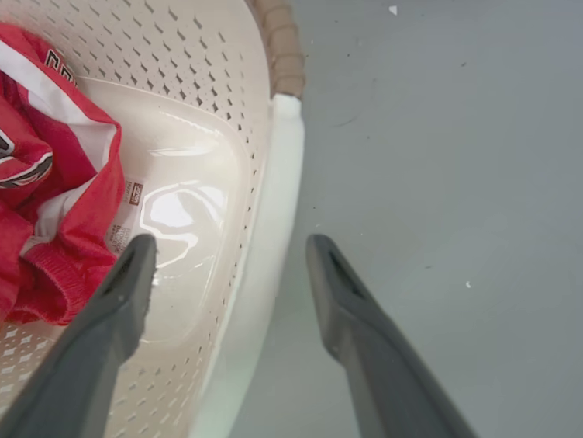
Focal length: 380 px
What's the straight distance from the surface at x=453, y=62 over to the surface at x=520, y=111? -> About 60 mm
Checking: how far is the surface at x=156, y=110 from my camera right now? -> About 272 mm
How far away does the surface at x=520, y=111 sit from the point where this was shot? -> About 309 mm
Camera distance of the surface at x=544, y=315? -> About 306 mm
Give me the depth of the surface at x=519, y=307. -> About 305 mm
If I'm looking through this camera, how far away is the surface at x=420, y=122? -> About 306 mm
What distance is the surface at x=174, y=275 from the camera at? -> About 287 mm
